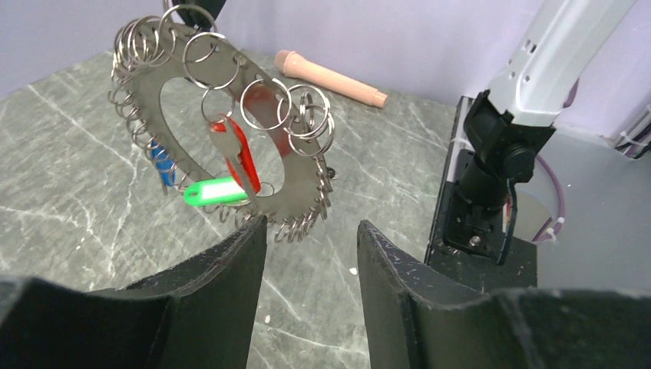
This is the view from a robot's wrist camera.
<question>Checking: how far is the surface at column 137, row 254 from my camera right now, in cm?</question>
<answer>36 centimetres or so.</answer>
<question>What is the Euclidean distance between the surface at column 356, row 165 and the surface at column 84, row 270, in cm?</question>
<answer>Around 36 centimetres, point to point.</answer>
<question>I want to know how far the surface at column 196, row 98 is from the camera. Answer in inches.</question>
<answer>Maybe 23 inches.</answer>
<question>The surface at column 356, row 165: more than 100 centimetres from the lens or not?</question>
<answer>No</answer>
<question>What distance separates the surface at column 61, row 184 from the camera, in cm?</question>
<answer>About 42 centimetres from the camera.</answer>
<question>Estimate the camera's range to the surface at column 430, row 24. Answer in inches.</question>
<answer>About 24 inches.</answer>
